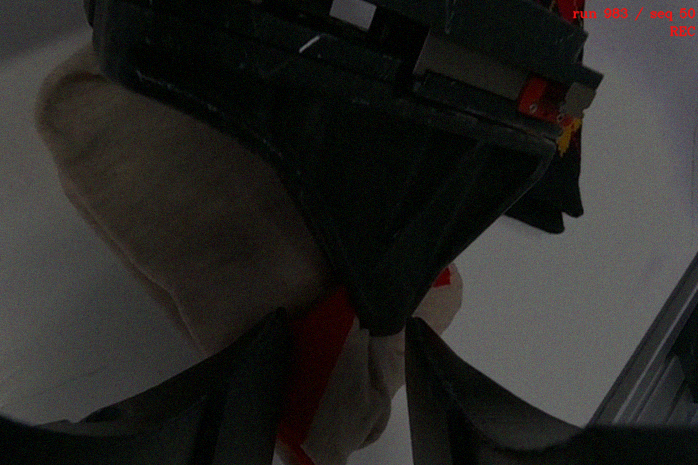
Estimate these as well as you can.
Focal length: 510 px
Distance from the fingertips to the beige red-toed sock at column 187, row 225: 5.5 cm.
